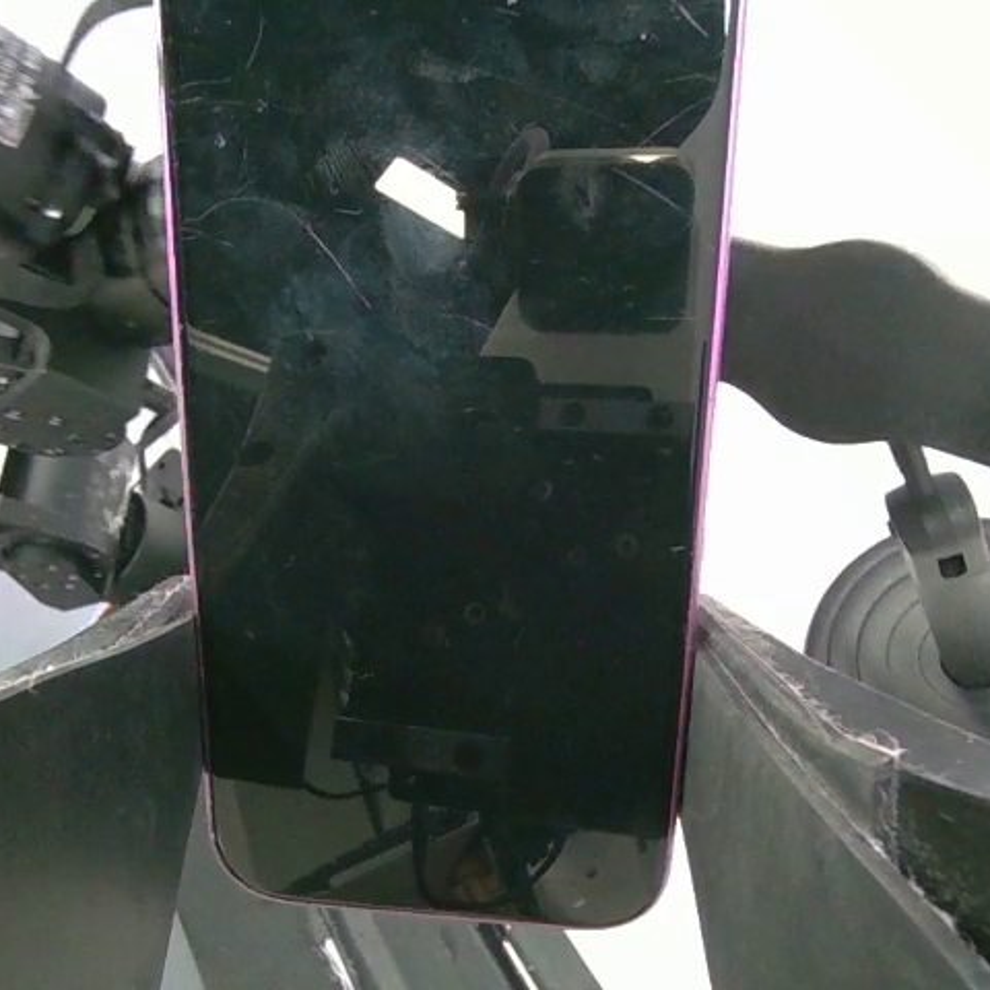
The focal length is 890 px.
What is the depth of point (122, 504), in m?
0.453
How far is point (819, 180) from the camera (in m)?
0.426
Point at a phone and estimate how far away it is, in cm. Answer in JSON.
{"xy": [452, 155], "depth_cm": 10.1}
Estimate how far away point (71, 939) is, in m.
0.088
